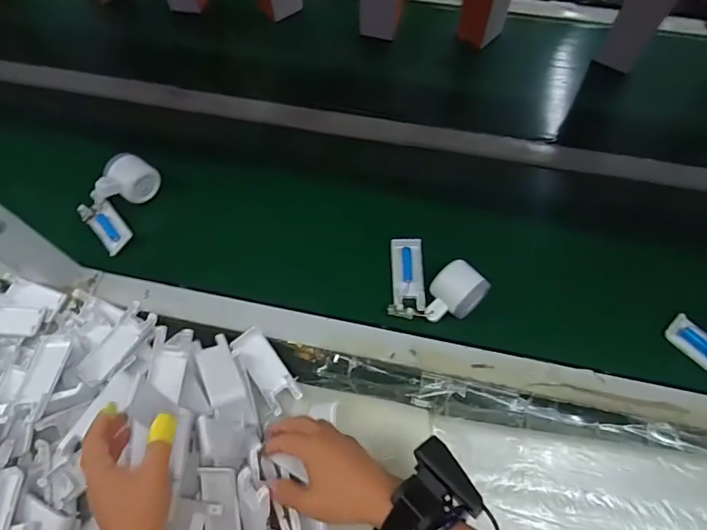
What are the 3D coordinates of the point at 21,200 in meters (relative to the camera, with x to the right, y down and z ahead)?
(-0.719, -0.141, 0.997)

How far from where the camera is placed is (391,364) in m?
0.566

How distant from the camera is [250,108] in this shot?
2.714ft

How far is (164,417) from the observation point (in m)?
0.428

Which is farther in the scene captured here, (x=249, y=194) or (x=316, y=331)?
(x=249, y=194)

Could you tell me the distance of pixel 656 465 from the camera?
504 mm

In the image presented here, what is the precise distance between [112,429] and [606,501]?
0.507 m

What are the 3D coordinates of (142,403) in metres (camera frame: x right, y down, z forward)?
(-0.224, 0.147, 0.488)

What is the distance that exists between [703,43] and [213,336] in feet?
3.197

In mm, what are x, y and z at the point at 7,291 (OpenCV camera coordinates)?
(-451, 35, 602)

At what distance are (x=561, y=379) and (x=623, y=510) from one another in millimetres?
145

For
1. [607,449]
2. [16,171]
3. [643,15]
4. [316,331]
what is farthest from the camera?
[16,171]

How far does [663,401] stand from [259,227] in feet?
2.248

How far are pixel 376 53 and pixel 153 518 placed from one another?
0.822 metres

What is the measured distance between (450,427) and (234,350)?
26.9cm

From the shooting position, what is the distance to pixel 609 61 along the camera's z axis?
2.545 feet

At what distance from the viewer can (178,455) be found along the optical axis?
1.477ft

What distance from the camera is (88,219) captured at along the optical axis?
0.665 metres

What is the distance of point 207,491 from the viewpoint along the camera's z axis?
46.4 cm

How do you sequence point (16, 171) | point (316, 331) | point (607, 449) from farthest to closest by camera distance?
point (16, 171), point (316, 331), point (607, 449)

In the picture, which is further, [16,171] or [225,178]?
[16,171]

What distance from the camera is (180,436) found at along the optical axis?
1.478 feet

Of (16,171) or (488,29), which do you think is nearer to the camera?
(488,29)
